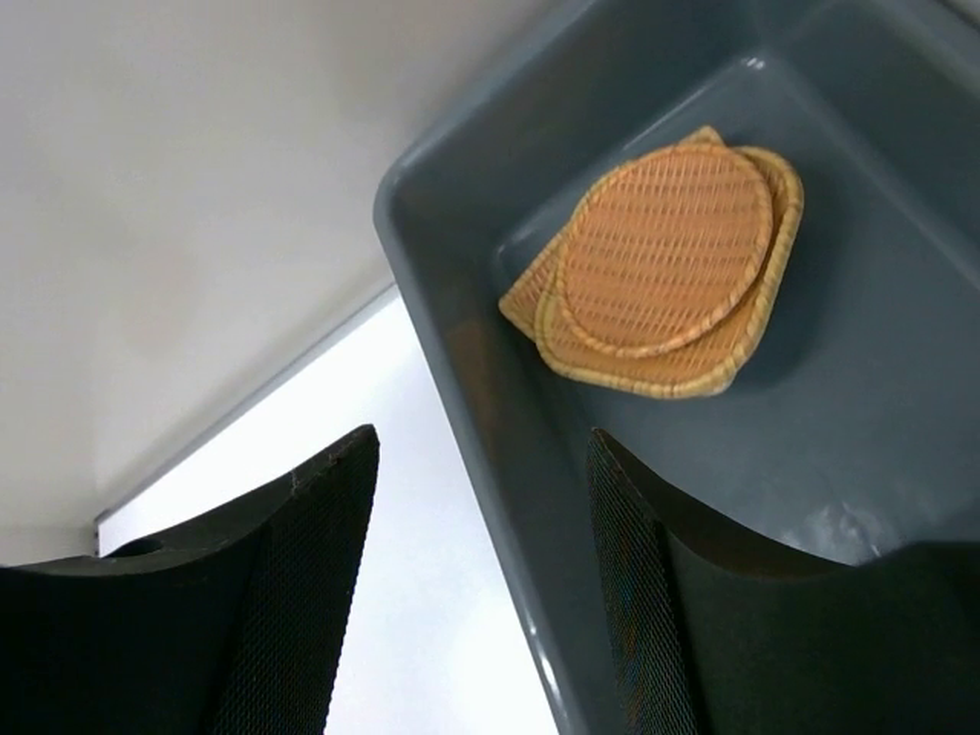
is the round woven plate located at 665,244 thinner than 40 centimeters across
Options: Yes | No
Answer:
Yes
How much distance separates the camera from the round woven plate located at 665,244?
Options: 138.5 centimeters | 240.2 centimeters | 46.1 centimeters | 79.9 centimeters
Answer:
46.1 centimeters
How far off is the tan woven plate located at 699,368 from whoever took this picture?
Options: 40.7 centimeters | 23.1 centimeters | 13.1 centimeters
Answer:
40.7 centimeters
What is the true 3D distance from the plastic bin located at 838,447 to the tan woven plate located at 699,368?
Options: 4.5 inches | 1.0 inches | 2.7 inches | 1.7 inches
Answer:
4.5 inches
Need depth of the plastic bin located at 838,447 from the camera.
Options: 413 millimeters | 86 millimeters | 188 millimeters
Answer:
413 millimeters
